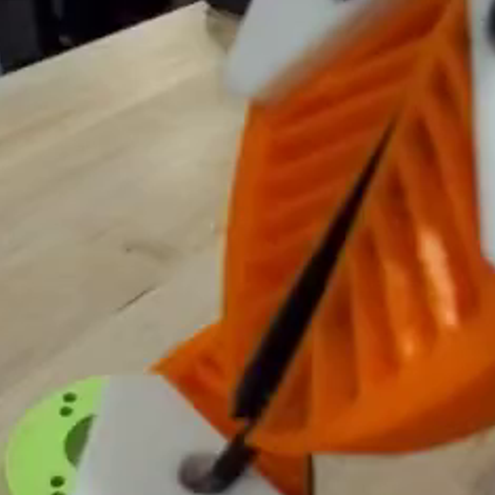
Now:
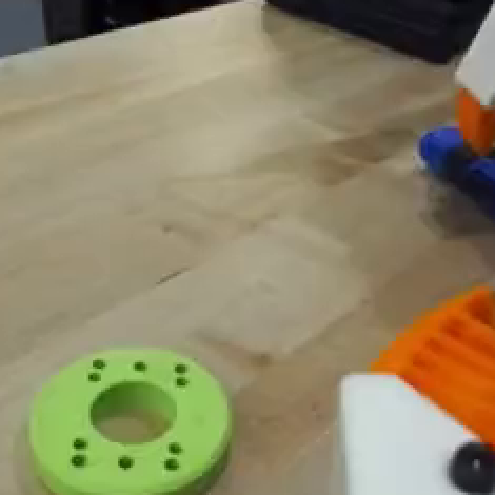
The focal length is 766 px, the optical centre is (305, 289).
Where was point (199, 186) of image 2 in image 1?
[157, 202]
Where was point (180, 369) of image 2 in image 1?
hidden
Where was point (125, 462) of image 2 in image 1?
hidden
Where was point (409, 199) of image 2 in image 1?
hidden
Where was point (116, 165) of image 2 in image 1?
[73, 191]
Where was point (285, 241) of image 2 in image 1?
hidden
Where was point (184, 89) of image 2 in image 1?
[134, 105]
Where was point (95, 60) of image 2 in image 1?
[42, 87]
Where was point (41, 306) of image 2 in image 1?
[8, 345]
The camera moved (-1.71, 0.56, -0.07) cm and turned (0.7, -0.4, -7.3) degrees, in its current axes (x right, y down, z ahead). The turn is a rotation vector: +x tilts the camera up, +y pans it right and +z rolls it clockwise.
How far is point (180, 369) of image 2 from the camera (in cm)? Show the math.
Match in image 1: hidden, so can't triangulate
Depth by eye ≈ 37.0 cm
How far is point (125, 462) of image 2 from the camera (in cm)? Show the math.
Match in image 1: hidden, so can't triangulate
Depth by eye ≈ 32.4 cm
